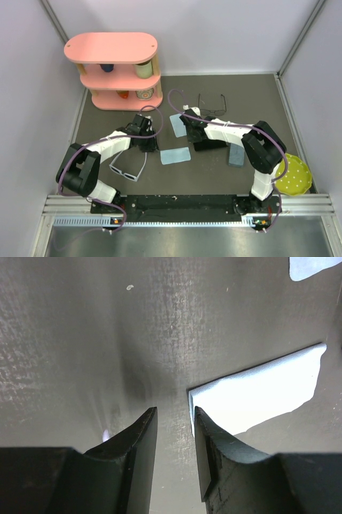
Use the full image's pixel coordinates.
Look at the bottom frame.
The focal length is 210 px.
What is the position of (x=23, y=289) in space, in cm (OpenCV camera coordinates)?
(-7.3, -4.7, 10.0)

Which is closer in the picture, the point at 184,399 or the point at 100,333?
the point at 100,333

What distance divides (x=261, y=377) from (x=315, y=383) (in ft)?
0.269

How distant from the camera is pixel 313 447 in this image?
293 millimetres

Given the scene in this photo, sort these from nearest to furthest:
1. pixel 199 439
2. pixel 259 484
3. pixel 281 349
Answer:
pixel 259 484 < pixel 199 439 < pixel 281 349

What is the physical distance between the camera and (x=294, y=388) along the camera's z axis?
211 mm

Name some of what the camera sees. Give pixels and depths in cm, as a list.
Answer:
- dark table [80,337]: 11.9 cm
- light blue cloth [262,391]: 19.5 cm

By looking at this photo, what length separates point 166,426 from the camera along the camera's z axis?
175 millimetres

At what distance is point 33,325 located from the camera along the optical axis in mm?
108

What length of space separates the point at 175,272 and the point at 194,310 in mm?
26

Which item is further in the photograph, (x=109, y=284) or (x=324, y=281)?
(x=324, y=281)

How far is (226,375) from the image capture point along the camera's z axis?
0.562 ft

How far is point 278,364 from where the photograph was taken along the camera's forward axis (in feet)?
0.607

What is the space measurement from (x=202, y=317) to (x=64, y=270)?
0.083 m

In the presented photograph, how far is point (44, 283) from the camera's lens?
0.101 m

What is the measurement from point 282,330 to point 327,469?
0.163 meters

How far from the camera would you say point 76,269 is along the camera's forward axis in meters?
0.103

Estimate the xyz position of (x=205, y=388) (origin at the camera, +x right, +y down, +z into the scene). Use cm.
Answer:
(2.6, 0.2, 16.9)
